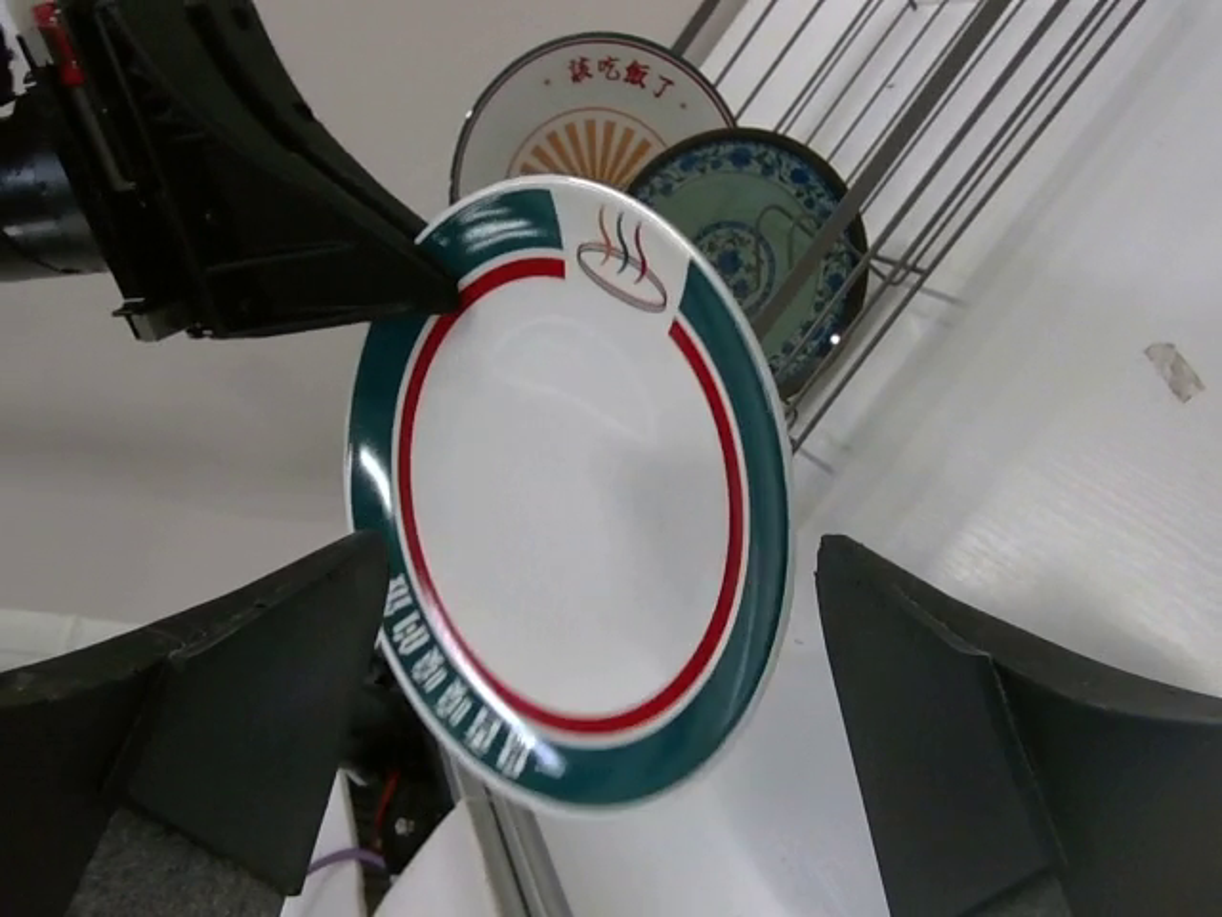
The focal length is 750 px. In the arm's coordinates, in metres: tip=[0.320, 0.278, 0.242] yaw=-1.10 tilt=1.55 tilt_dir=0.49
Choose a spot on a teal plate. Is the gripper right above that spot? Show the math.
Teal plate: at (749, 191)
Spot straight below the gripper: (733, 623)
Offset right in the picture ≈ -0.015 m (measured in the arm's xy plane; from this camera angle, the point appears right of the landing spot)
Offset up in the picture ≈ 0.281 m
Picture right, in the arm's axes = (cos(yaw), sin(yaw)) = (cos(-1.10), sin(-1.10)) = (0.454, -0.891)
Picture up, in the arm's axes = (-sin(yaw), cos(yaw)) = (0.891, 0.454)
Move = offset right × picture right + offset up × picture up = -0.015 × (0.454, -0.891) + 0.281 × (0.891, 0.454) = (0.244, 0.141) m
New position = tip + move = (0.320, 0.278) + (0.244, 0.141) = (0.564, 0.419) m
Length of the move = √(0.244² + 0.141²) = 0.282 m
Lined up (within 0.02 m)? 0.282 ≥ 0.02, so no
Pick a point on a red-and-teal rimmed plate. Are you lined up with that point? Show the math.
Red-and-teal rimmed plate: at (569, 447)
Spot straight below the gripper: (733, 623)
Offset right in the picture ≈ -0.035 m
Offset up in the picture ≈ 0.058 m
Picture right, in the arm's axes = (cos(yaw), sin(yaw)) = (cos(-1.10), sin(-1.10)) = (0.454, -0.891)
Picture up, in the arm's axes = (-sin(yaw), cos(yaw)) = (0.891, 0.454)
Move = offset right × picture right + offset up × picture up = -0.035 × (0.454, -0.891) + 0.058 × (0.891, 0.454) = (0.036, 0.058) m
New position = tip + move = (0.320, 0.278) + (0.036, 0.058) = (0.356, 0.336) m
Length of the move = √(0.036² + 0.058²) = 0.068 m
Lined up (within 0.02 m)? 0.068 ≥ 0.02, so no
